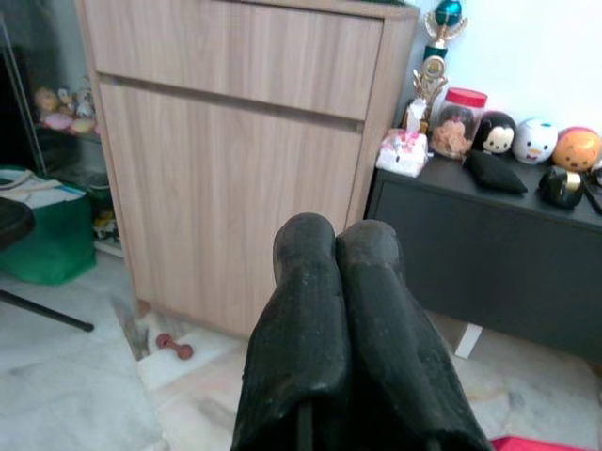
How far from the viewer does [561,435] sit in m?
0.890

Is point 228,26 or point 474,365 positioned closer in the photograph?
point 228,26

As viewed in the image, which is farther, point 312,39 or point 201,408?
point 201,408

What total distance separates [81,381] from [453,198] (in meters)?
0.932

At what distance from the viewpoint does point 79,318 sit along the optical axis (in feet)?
3.328

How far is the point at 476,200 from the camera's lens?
75.9 cm

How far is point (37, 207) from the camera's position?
3.313 feet

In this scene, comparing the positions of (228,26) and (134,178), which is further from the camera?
(134,178)

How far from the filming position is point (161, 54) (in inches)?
25.50

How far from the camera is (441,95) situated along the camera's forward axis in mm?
990

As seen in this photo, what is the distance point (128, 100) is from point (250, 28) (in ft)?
0.958

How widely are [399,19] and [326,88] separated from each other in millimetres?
149

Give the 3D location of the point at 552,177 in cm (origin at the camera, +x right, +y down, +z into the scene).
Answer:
(51.2, -9.4, 76.8)

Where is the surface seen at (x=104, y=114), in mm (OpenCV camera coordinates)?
(-394, -216, 747)

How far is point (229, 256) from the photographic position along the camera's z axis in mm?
824

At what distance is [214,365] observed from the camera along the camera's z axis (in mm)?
948

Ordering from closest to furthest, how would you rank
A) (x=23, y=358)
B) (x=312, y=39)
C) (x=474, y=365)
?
1. (x=312, y=39)
2. (x=23, y=358)
3. (x=474, y=365)

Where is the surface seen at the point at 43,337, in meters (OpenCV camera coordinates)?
(-0.659, 0.293, 0.953)

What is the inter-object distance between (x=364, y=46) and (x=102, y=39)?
467mm

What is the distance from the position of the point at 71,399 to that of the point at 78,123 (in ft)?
2.455

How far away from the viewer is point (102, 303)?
1.067 metres

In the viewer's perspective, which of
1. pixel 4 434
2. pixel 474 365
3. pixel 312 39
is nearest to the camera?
pixel 312 39

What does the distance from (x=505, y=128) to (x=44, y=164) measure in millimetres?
1335
